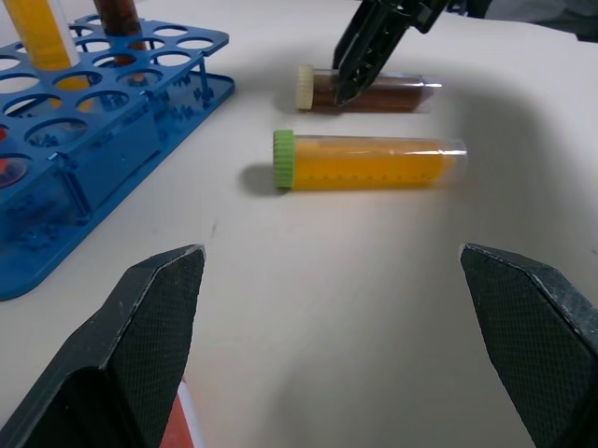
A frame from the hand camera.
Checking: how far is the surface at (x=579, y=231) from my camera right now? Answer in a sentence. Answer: It's about 20.3 cm away.
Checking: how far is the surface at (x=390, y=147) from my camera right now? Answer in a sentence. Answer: It's about 21.6 cm away.
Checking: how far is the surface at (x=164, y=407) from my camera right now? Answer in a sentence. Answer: It's about 7.2 cm away.
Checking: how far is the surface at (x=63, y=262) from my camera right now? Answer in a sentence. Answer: It's about 18.0 cm away.
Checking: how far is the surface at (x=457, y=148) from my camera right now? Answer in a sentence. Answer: It's about 22.2 cm away.
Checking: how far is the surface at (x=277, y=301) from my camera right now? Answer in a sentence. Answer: It's about 16.5 cm away.
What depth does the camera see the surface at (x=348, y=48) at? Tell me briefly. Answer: Somewhere near 26.7 cm.
